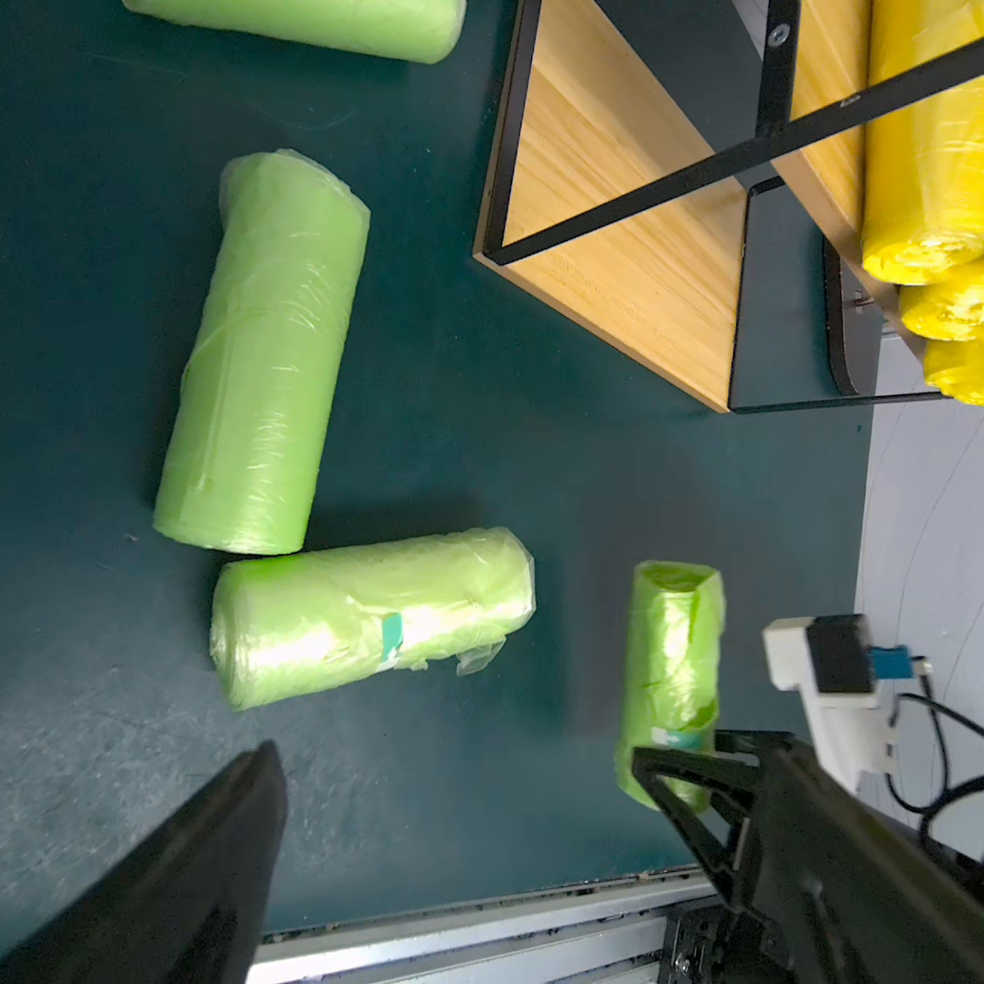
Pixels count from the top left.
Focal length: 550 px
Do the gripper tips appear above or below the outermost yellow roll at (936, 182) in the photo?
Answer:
In the photo, the gripper tips are below the outermost yellow roll at (936, 182).
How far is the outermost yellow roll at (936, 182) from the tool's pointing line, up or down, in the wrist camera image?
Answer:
Shift 8.7 centimetres up to line up.
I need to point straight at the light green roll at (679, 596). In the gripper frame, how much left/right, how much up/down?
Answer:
You'd move 8.3 centimetres right and 10.1 centimetres down.
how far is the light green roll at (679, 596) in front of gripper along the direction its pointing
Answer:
Still 17.7 centimetres.
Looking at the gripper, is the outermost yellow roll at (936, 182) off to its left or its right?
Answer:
Right for the outermost yellow roll at (936, 182).
